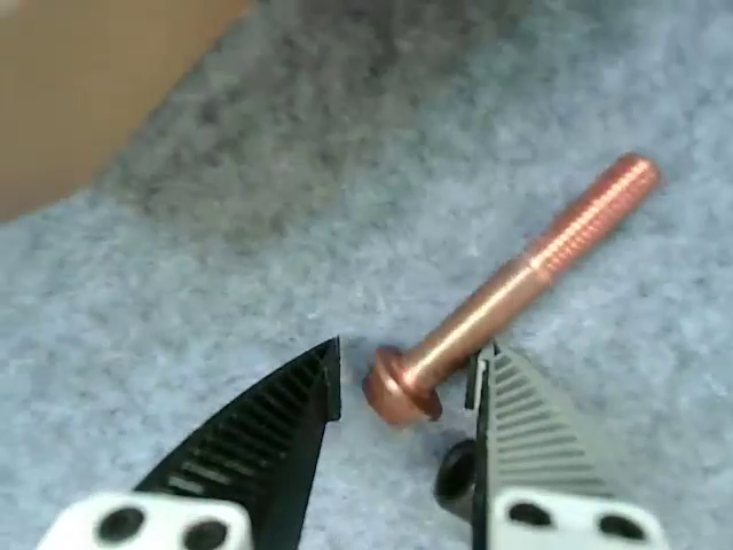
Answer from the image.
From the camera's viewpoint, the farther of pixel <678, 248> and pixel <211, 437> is pixel <678, 248>.
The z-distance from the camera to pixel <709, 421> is 132 millimeters.
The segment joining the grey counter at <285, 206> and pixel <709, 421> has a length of 118 millimeters.
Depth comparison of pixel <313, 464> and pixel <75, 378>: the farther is pixel <75, 378>.
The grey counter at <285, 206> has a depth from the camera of 112 millimeters.
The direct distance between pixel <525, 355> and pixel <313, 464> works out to 56 millimeters.
